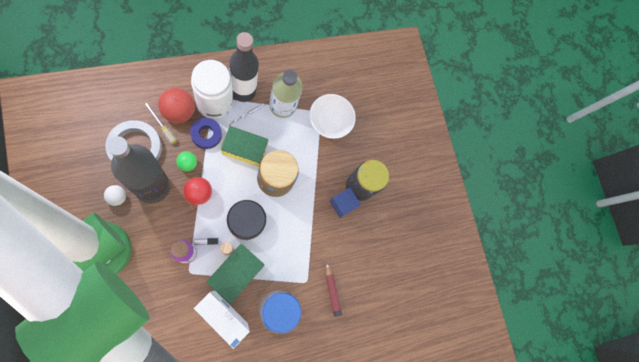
Operator: Judging from the image, how far is point (37, 204) from the box at pixel (223, 318)? In cm, please. Use a full sentence.
Robot: The direct distance between point (37, 204) and the box at pixel (223, 318) works out to 33.7 cm.
Operator: Can you measure the can at pixel (246, 219) to the bottle at pixel (285, 94)? In cm, please. Use a full sentence.
Robot: Taking depth into account, the can at pixel (246, 219) and the bottle at pixel (285, 94) are 27.9 cm apart.
Operator: How much distance separates the camera from the box at pixel (223, 318)? In cm, please. Tell me briefly.
Robot: The depth of the box at pixel (223, 318) is 77.7 cm.
Operator: I want to know how far point (362, 179) is from the jar at pixel (368, 179). In cm, please. Use a full sentence.
Robot: The Euclidean distance from point (362, 179) to the jar at pixel (368, 179) measures 1.3 cm.
Operator: camera to the can at pixel (246, 219) distance pls
In cm, please. Use a full sentence.
Robot: The can at pixel (246, 219) has a depth from the camera of 97.6 cm.
Operator: Work out how far the jar at pixel (368, 179) is from the camera's viewpoint. In cm, please. Use a full sentence.
Robot: Seen from the camera, the jar at pixel (368, 179) lies at a depth of 96.0 cm.
Operator: For this photo, is point (364, 210) or point (37, 204) closer to the camera? Use a full sentence.
Robot: When point (364, 210) and point (37, 204) are compared by distance to the camera, the closer is point (37, 204).
Operator: Nearer to camera: point (52, 209), or the bottle at pixel (285, 94)? Use a full sentence.
Robot: In the depth comparison of point (52, 209) and the bottle at pixel (285, 94), the closer one is point (52, 209).
